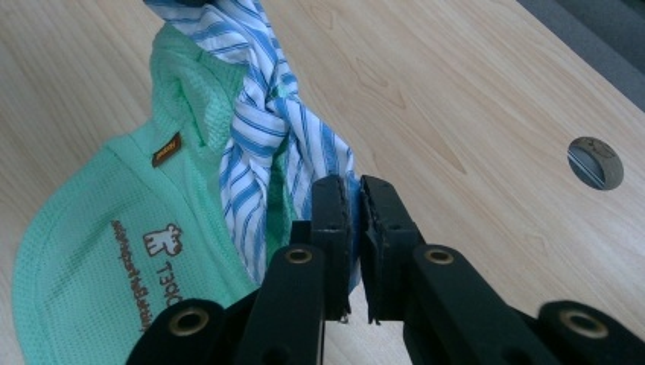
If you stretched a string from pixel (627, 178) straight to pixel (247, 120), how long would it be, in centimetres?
roughly 32.6 centimetres
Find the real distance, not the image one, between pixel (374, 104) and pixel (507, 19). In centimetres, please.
roughly 17.6 centimetres
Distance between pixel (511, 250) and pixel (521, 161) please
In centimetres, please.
roughly 7.5 centimetres
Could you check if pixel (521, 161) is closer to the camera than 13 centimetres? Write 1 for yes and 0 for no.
0
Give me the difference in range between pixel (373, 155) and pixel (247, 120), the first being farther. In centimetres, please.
roughly 15.8 centimetres
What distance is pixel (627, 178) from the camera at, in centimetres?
roughly 27.0 centimetres
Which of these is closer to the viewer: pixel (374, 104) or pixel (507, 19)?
pixel (374, 104)
